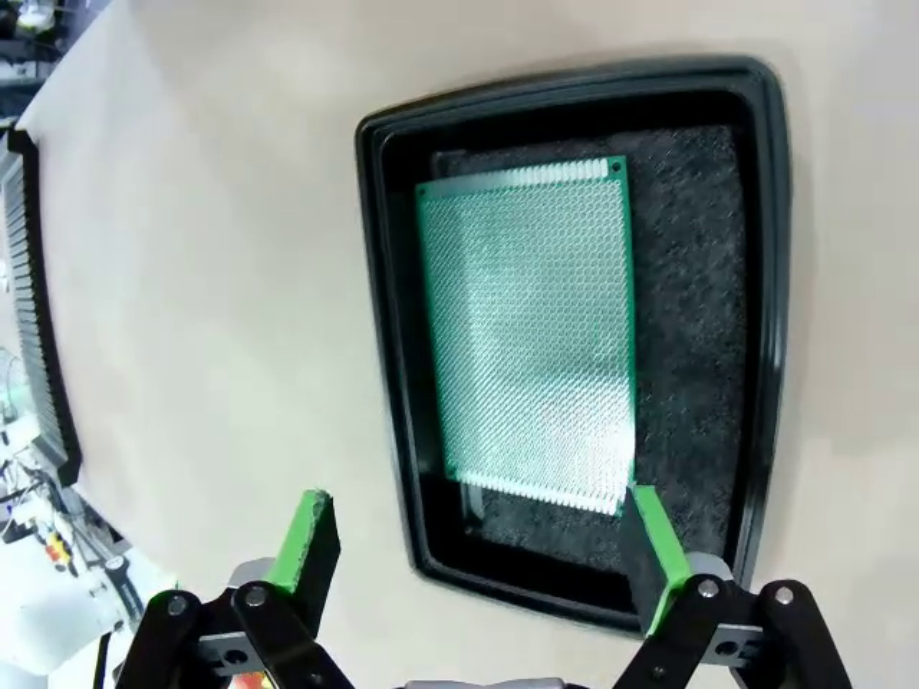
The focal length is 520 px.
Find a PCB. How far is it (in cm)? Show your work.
Pixel: (532, 335)
Edge pixels: (519, 168), (549, 503)
Size in pixels = sqrt((549 - 519)^2 + (503 - 168)^2) = 336 px
Actual size: about 12.1 cm
Distance = focal length * actual size / size in pixels = 520 * 12.1 / 336 = 18.7 cm
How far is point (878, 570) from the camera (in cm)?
13.0
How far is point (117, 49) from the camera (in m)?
0.307
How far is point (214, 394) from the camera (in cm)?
31.2
